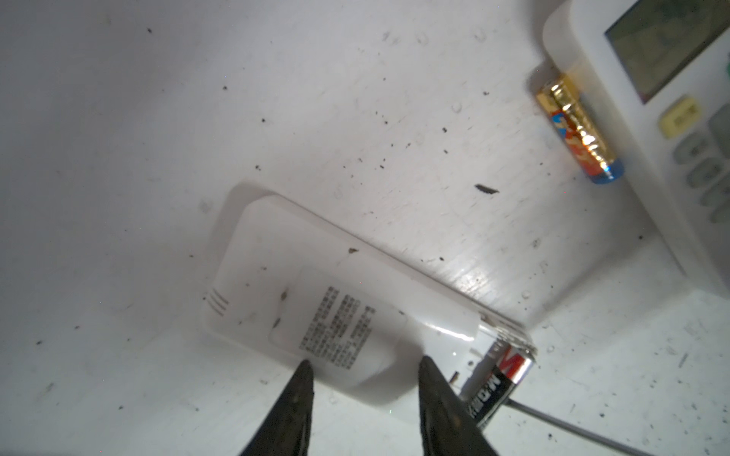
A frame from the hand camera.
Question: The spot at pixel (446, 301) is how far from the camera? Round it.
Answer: Depth: 9 cm.

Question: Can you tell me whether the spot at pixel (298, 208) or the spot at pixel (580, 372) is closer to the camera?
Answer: The spot at pixel (298, 208) is nearer.

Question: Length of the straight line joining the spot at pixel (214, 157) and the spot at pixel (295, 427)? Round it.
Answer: Roughly 9 cm.

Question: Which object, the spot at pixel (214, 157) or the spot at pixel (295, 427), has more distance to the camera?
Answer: The spot at pixel (214, 157) is the more distant one.

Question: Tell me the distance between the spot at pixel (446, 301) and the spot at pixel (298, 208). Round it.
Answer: 6 cm

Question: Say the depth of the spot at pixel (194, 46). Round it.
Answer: It's about 9 cm away.

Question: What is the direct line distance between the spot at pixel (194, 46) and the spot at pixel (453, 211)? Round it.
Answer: Close to 11 cm.

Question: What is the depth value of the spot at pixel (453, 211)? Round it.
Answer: Its depth is about 10 cm.

